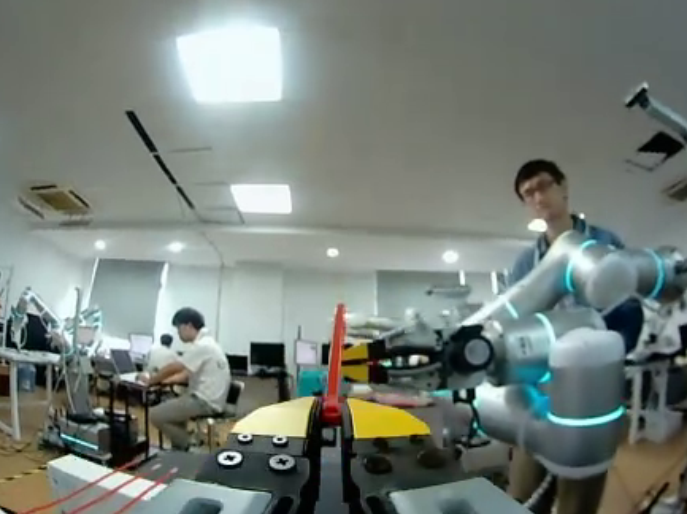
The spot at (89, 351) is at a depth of two hundred thirty-four centimetres.
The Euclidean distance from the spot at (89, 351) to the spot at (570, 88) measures four hundred thirty-nine centimetres.
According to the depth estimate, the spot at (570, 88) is one hundred sixty-seven centimetres from the camera.
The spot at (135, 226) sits three hundred eighty-one centimetres from the camera.
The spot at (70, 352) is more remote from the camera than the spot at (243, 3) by seventy-three centimetres.
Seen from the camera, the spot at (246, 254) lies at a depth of four hundred ninety-one centimetres.
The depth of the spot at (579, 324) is forty-one centimetres.
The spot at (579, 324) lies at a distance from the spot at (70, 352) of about three hundred thirteen centimetres.
